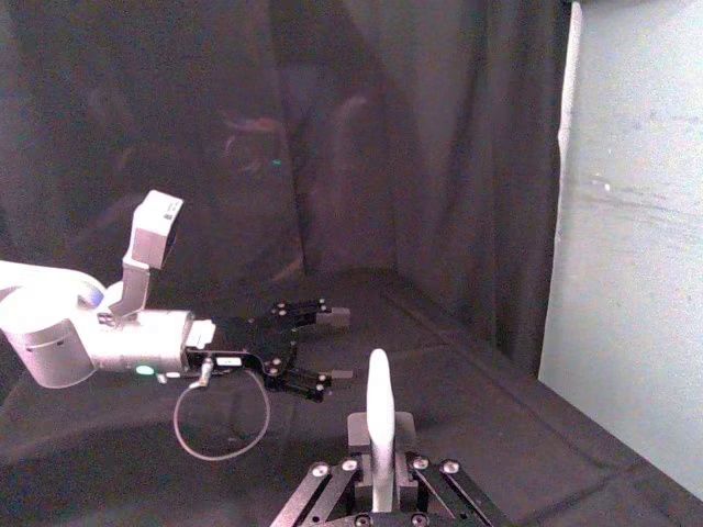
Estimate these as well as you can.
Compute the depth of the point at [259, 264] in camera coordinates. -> 0.865 meters
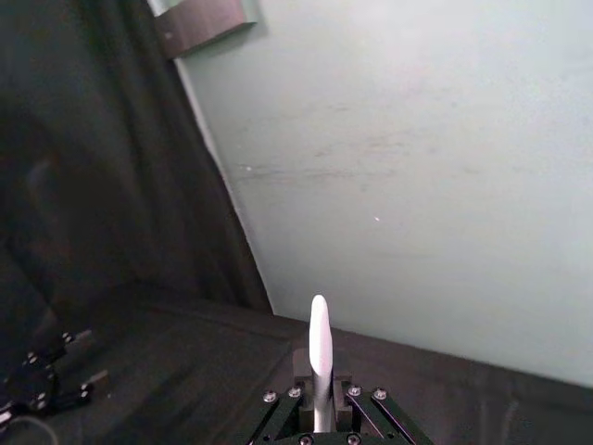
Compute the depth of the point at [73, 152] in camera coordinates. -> 0.821 meters
